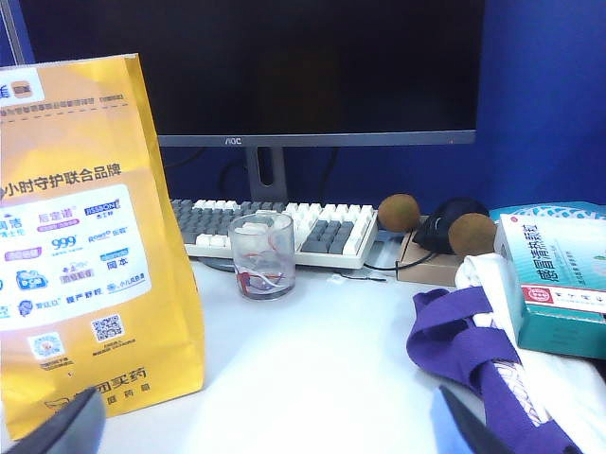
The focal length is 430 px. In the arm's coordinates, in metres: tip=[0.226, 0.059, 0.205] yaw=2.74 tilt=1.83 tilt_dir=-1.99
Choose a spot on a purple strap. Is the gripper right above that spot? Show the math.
Purple strap: at (447, 345)
Spot straight below the gripper: below the image
Gap right in the image ≈ 0.113 m
Gap up in the image ≈ 0.246 m
Image right, in the arm's axes = (cos(yaw), sin(yaw)) = (cos(2.74), sin(2.74)) = (-0.920, 0.391)
Image up, in the arm's axes = (-sin(yaw), cos(yaw)) = (-0.391, -0.920)
Move = gap right × image right + gap up × image up = 0.113 × (-0.920, 0.391) + 0.246 × (-0.391, -0.920) = (-0.200, -0.182) m
New position = tip + move = (0.226, 0.059) + (-0.200, -0.182) = (0.026, -0.123) m
Length of the move = √((-0.200)² + (-0.182)²) = 0.270 m
Lined up (within 0.02 m)? 0.270 ≥ 0.02, so no
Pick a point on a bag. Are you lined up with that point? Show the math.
Bag: at (101, 309)
Spot straight below the gripper: below the image
Gap right in the image ≈ -0.152 m
Gap up in the image ≈ 0.203 m
Image right, in the arm's axes = (cos(yaw), sin(yaw)) = (cos(2.74), sin(2.74)) = (-0.920, 0.391)
Image up, in the arm's axes = (-sin(yaw), cos(yaw)) = (-0.391, -0.920)
Move = gap right × image right + gap up × image up = -0.152 × (-0.920, 0.391) + 0.203 × (-0.391, -0.920) = (0.060, -0.246) m
New position = tip + move = (0.226, 0.059) + (0.060, -0.246) = (0.286, -0.187) m
Length of the move = √(0.060² + (-0.246)²) = 0.253 m
Lined up (within 0.02 m)? 0.253 ≥ 0.02, so no
